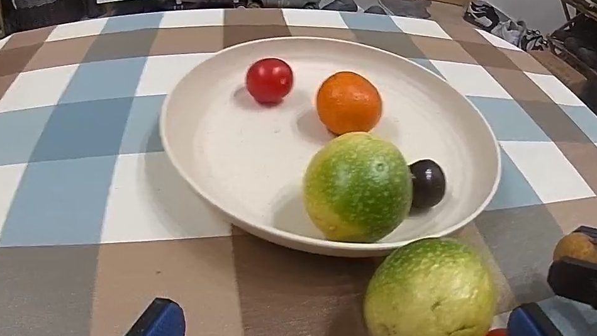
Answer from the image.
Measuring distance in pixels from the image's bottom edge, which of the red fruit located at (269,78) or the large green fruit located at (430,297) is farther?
The red fruit

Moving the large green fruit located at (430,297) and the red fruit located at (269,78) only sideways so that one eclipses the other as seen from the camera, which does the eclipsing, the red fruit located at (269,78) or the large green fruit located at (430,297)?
The large green fruit

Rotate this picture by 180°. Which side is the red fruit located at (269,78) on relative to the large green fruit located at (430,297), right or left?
Right

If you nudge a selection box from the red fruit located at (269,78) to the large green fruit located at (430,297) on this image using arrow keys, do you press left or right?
Right

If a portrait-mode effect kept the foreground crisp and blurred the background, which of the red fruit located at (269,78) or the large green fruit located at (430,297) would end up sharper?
The large green fruit

